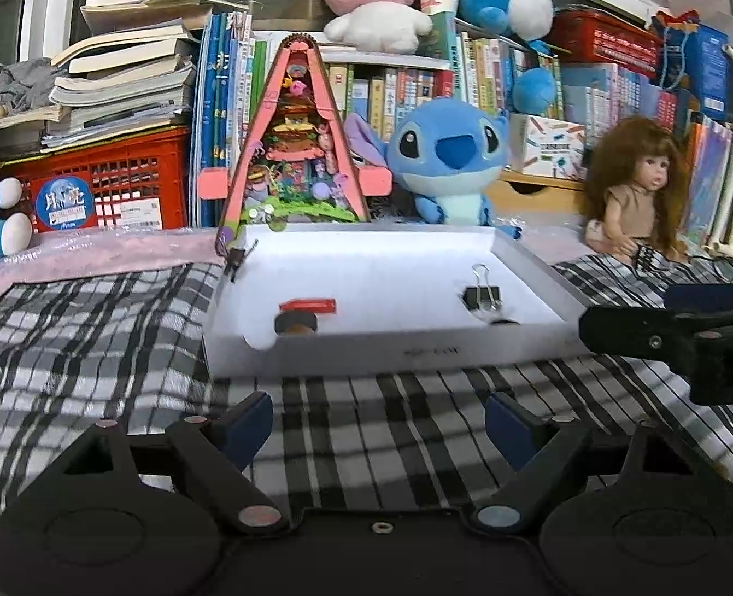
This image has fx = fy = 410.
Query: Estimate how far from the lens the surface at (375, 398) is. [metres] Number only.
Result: 0.245
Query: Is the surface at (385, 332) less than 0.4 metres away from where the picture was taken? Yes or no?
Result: yes
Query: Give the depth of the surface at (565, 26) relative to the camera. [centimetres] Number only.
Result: 56.3
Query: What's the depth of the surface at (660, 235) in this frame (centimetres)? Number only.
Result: 52.4
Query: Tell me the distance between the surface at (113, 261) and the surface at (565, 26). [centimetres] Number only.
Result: 81.2
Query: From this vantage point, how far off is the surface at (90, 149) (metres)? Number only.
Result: 0.411
